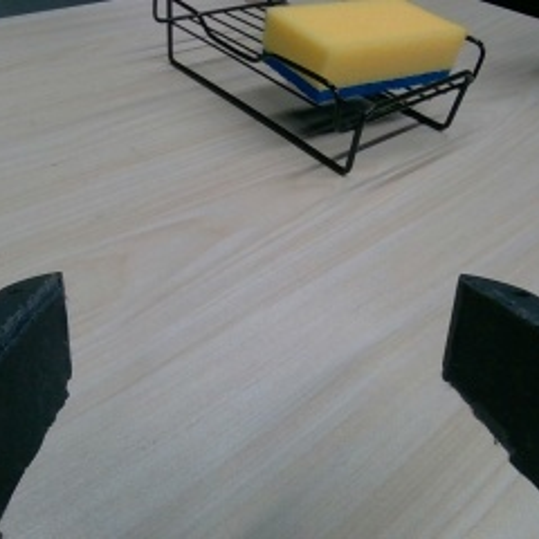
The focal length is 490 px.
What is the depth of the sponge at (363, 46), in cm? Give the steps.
Physical span ≈ 12.6 cm
Edge pixels: (263, 46), (461, 46)
Apparent span = 461 - 263 = 198 px
Distance from the camera = focal length × physical span / apparent span = 490 × 12.6 / 198 = 31.2 cm
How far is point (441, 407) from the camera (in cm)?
19.3
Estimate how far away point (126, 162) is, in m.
0.299
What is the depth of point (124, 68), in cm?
39.3
